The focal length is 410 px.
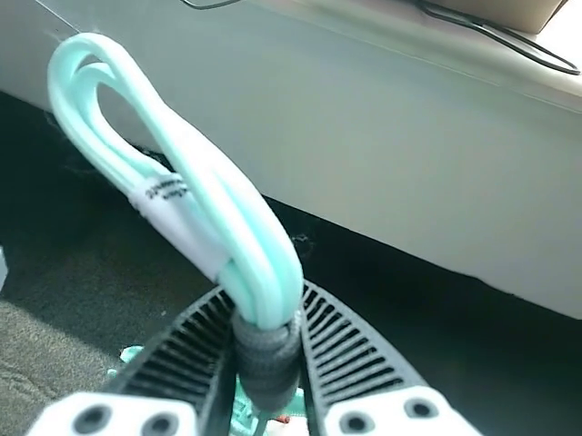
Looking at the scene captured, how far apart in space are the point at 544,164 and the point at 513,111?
0.056 m

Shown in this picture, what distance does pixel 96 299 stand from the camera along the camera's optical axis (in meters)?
0.428

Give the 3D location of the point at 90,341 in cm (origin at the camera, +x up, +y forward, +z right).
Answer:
(-11.8, 39.6, -20.4)

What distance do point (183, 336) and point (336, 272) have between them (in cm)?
39.6

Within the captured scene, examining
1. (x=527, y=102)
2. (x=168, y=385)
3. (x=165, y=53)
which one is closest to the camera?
(x=168, y=385)

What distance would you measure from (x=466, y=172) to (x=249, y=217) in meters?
0.338

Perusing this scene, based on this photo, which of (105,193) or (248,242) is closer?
(248,242)

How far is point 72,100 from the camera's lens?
9.9cm

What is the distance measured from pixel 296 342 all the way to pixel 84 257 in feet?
1.427

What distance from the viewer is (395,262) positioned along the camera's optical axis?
0.507 m

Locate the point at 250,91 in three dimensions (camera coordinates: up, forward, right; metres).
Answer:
(0.134, 0.431, -0.055)

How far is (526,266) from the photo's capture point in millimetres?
416

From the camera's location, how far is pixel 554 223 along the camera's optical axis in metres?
0.376

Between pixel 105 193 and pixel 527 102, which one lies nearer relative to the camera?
pixel 527 102

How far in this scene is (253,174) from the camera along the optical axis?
0.513 m

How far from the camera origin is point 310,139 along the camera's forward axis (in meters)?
0.441

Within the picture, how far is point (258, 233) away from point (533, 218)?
0.367m

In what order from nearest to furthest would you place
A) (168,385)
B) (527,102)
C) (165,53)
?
(168,385) < (527,102) < (165,53)

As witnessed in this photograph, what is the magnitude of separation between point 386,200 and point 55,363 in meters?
0.360

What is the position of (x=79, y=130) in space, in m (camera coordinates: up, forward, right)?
(0.021, 0.097, -0.053)

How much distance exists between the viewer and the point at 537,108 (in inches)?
12.66

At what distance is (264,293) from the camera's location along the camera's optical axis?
0.093 metres
